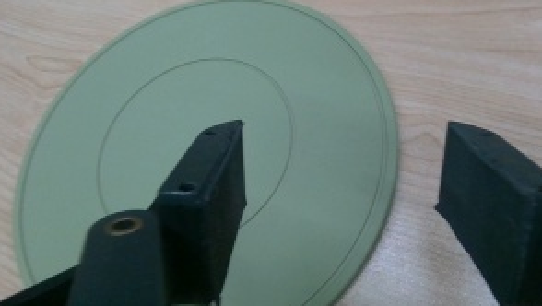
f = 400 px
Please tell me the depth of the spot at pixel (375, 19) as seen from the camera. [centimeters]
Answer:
about 17.2cm
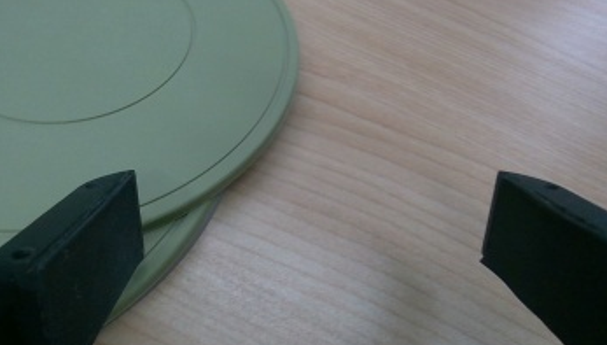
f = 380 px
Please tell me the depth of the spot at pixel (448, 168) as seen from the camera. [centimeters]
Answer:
about 14.5cm
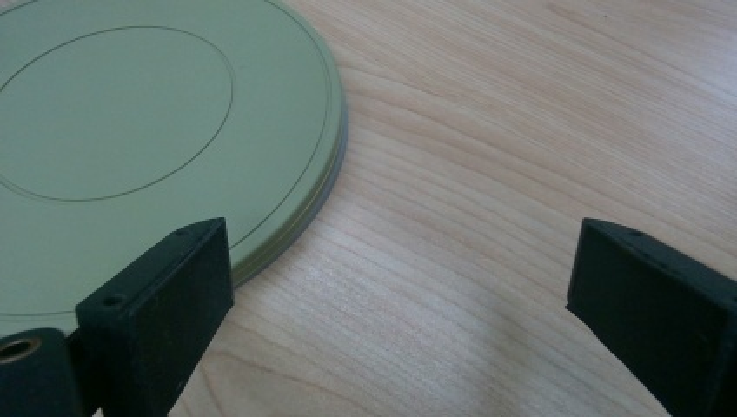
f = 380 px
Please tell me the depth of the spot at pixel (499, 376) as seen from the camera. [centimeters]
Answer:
about 11.1cm
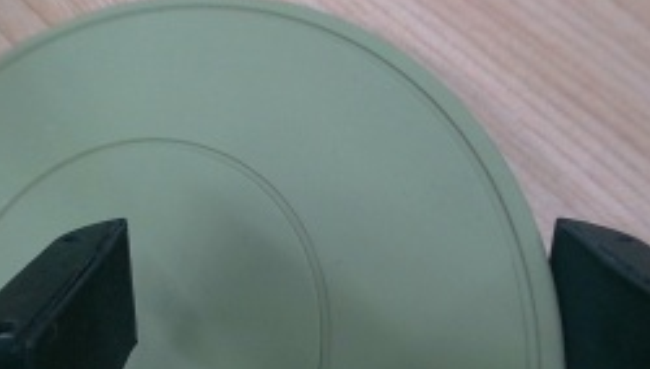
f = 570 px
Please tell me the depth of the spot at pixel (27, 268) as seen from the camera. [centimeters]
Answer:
about 7.4cm
